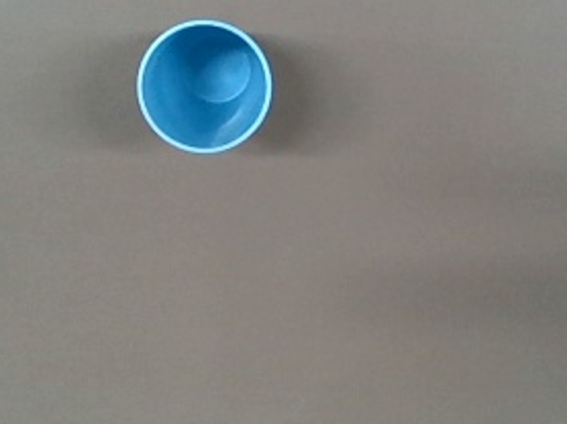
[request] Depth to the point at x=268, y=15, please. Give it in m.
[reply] 0.544
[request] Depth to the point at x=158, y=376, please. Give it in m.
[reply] 0.621
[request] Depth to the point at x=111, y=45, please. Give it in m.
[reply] 0.550
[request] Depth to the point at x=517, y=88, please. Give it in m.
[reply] 0.559
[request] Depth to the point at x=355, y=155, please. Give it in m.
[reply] 0.573
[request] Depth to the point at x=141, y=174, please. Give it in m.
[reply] 0.576
